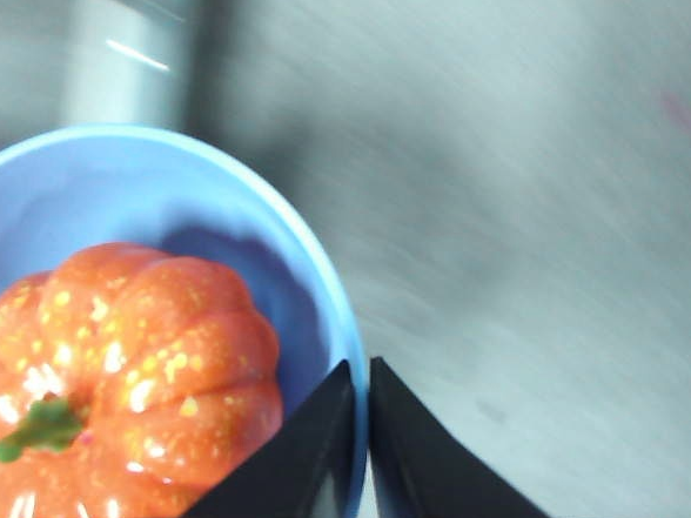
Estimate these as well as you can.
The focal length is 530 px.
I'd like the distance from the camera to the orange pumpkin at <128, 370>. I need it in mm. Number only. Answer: 111
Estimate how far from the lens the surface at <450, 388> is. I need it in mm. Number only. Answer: 207
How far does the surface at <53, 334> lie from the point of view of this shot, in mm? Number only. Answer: 115
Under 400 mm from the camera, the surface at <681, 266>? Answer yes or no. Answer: yes
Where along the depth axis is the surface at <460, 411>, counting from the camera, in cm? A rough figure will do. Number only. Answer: 21
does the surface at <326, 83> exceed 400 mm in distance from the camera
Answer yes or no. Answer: no
